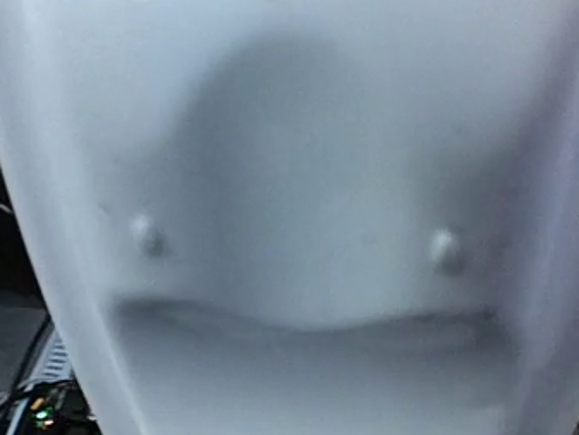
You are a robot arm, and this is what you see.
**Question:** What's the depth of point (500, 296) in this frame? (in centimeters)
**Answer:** Maybe 5.2 centimeters.

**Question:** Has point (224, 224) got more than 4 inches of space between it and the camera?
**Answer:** no

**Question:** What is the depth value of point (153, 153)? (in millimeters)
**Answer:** Looks like 50 millimeters.

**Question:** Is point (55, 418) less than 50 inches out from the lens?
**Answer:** yes

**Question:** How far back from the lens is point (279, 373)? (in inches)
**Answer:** Somewhere near 2.3 inches.

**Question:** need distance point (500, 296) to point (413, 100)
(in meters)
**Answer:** Looks like 0.020 meters.

